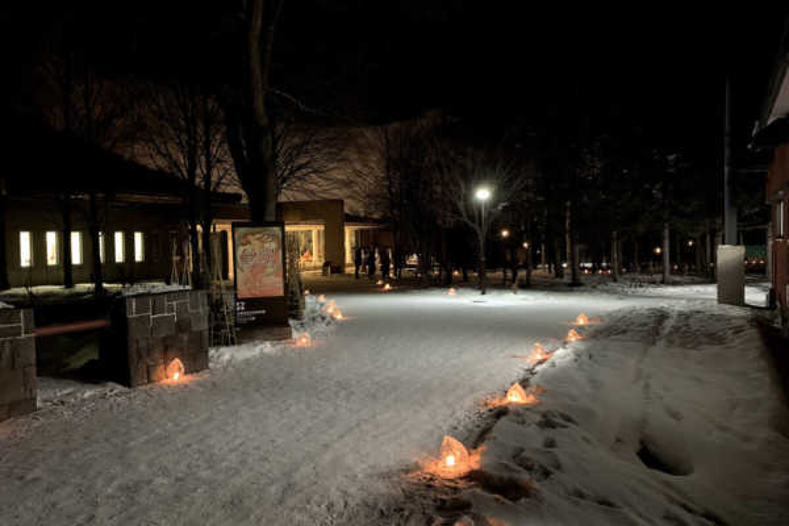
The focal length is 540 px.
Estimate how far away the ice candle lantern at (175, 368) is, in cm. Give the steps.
Edges: (175, 357), (175, 381)
True span ~ 32.3 cm
Apparent span = 381 - 357 = 24 px
Distance from the camera = focal length * true span / apparent span = 540 * 32.3 / 24 = 726.8 cm
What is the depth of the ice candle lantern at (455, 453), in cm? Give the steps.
Edges: (451, 435), (451, 477)
True span ~ 31.7 cm
Apparent span = 477 - 435 = 42 px
Distance from the camera = focal length * true span / apparent span = 540 * 31.7 / 42 = 407.6 cm
